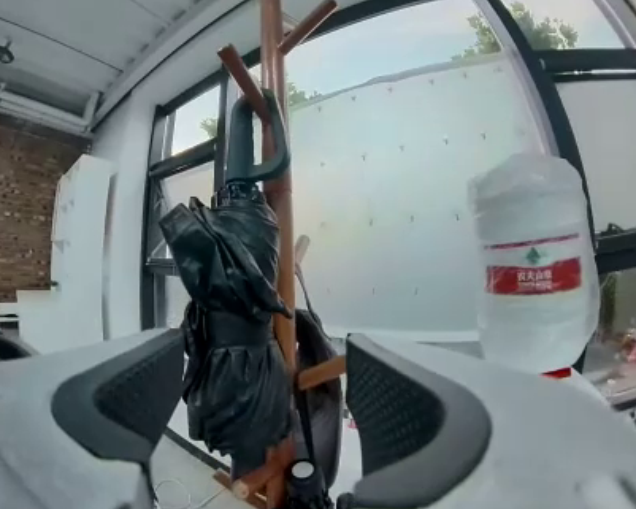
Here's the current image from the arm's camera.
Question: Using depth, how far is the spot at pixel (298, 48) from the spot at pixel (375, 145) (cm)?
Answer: 86cm

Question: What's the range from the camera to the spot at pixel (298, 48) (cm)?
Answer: 118cm

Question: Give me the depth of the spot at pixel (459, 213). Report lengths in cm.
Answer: 93cm

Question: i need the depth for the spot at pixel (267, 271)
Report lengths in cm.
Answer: 14cm

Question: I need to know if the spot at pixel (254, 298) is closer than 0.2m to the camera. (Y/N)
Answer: Y

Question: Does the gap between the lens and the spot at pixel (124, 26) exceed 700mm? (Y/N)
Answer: Y

